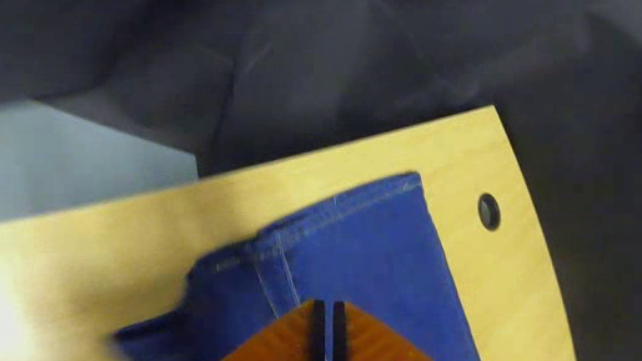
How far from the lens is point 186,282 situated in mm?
256

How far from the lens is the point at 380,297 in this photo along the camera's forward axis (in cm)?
35.4

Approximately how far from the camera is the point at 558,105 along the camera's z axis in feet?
1.62

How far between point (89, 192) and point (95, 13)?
1.827 ft

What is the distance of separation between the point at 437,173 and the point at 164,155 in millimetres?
785

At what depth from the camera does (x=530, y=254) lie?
55.7 cm

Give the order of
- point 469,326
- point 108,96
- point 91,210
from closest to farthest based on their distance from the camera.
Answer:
point 91,210 → point 469,326 → point 108,96

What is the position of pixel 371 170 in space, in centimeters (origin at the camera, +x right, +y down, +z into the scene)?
(5.0, -1.1, 39.2)

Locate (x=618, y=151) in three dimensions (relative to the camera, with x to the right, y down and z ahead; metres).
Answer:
(0.408, -0.031, 0.438)

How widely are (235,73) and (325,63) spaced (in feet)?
0.61

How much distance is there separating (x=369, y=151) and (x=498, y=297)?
1.001 feet

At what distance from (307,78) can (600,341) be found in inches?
29.51

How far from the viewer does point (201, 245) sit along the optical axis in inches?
10.67

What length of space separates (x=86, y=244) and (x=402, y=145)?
13.10 inches

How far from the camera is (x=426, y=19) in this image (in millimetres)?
530

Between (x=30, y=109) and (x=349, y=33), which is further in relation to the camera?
(x=30, y=109)

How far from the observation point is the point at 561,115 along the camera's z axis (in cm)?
49.7

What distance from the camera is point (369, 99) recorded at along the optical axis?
26.61 inches

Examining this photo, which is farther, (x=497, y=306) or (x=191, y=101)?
(x=191, y=101)

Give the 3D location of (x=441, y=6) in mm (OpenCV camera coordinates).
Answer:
(173, -279, 503)

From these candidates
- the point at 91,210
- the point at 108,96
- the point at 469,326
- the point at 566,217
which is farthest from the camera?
the point at 108,96

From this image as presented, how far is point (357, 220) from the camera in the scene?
14.00 inches
